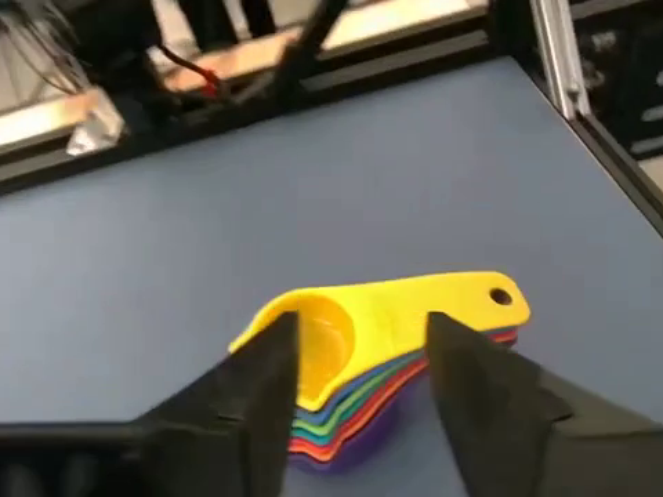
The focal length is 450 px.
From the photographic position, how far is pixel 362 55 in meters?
0.454

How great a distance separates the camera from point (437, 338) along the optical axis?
95 mm

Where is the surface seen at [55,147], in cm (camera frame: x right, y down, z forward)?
(-30.6, -11.3, 48.8)

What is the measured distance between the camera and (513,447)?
0.066 meters

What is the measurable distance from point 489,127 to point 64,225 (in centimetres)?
38.8

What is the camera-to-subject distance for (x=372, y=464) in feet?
0.744

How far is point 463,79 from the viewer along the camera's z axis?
0.417 meters

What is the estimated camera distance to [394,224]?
0.325 m

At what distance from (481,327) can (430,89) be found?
0.292 metres

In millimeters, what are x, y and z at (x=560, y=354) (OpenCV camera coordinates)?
(123, 57, 242)

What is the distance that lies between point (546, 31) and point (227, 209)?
0.953ft

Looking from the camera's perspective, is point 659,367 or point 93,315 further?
point 93,315

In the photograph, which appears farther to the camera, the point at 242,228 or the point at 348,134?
the point at 348,134

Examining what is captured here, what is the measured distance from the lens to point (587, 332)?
0.247m

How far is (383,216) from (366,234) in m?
0.020

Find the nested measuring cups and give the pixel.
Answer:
[359, 351]

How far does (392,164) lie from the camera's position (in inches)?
14.37

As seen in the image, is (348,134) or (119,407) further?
(348,134)
